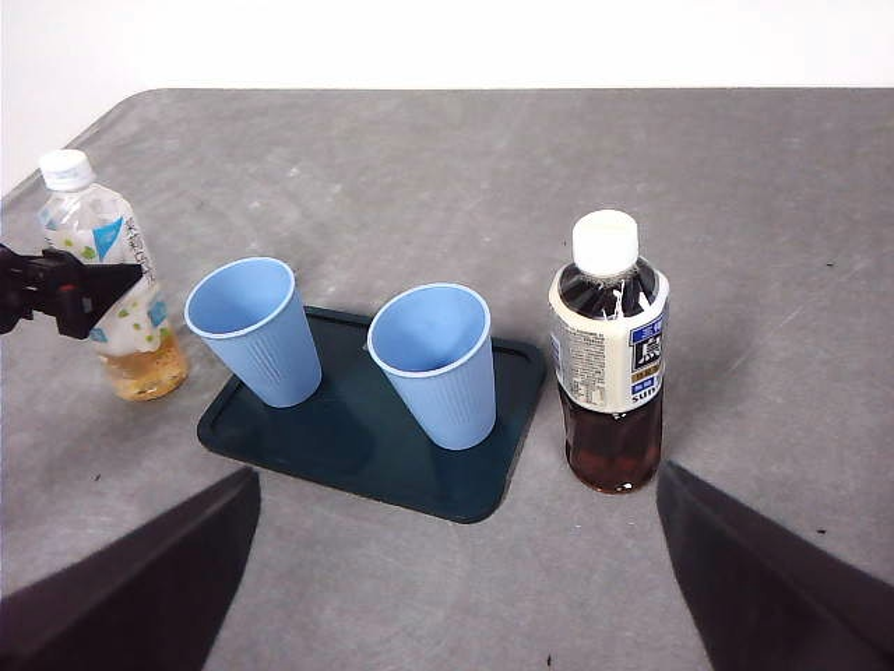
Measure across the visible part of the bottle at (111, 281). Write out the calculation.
Real size ≈ 21.6 cm
Endpoints: (60, 151), (156, 396)
Size in pixels = √((156 − 60)² + (396 − 151)²) = 263 px
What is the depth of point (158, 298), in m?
0.517
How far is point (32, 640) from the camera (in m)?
0.068
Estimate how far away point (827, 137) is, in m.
0.630
